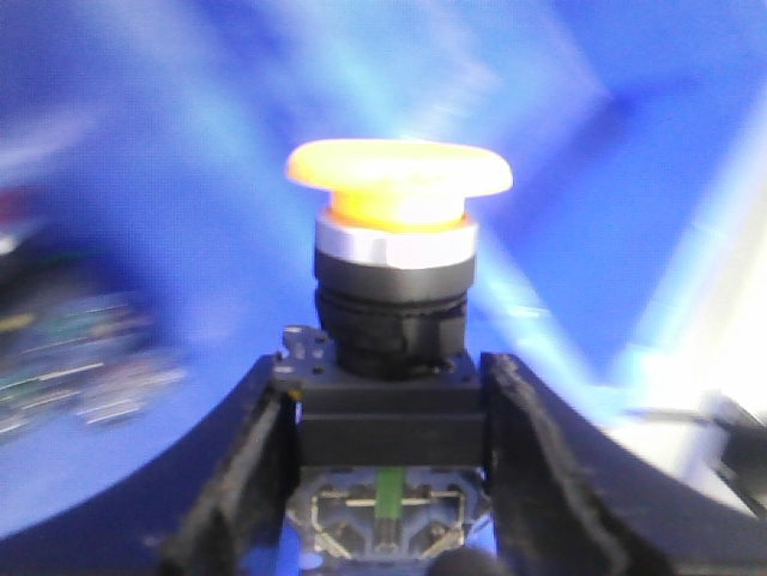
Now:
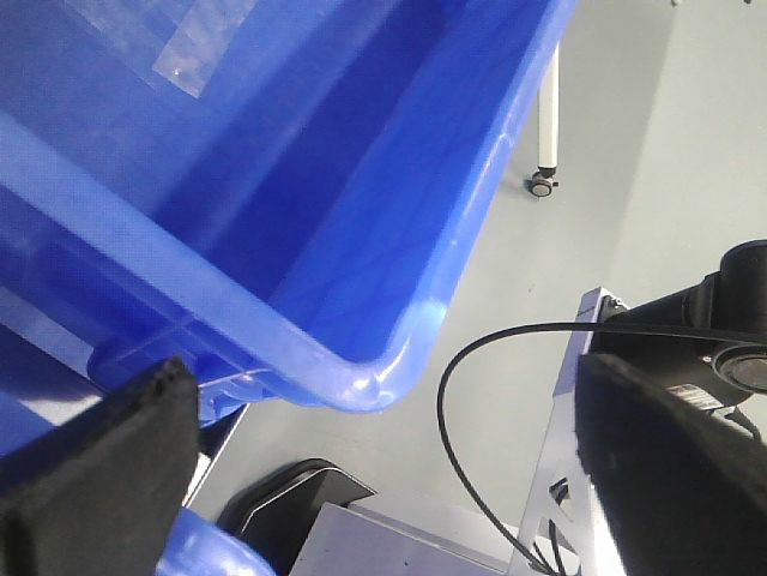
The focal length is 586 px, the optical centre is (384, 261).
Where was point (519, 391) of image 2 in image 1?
hidden
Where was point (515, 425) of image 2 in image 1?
hidden
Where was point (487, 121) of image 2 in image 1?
[686, 217]
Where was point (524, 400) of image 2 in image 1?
hidden
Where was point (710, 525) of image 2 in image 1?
on the gripper
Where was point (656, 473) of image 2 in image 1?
on the gripper
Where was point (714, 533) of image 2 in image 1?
on the gripper
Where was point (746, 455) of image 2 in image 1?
on the gripper
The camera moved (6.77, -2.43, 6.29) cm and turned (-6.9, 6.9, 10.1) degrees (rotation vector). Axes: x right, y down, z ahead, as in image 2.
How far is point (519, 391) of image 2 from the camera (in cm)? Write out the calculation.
In image 1: hidden, so can't triangulate
Depth ≈ 141.3 cm
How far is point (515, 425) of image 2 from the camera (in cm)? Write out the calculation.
In image 1: hidden, so can't triangulate
Depth ≈ 137.7 cm
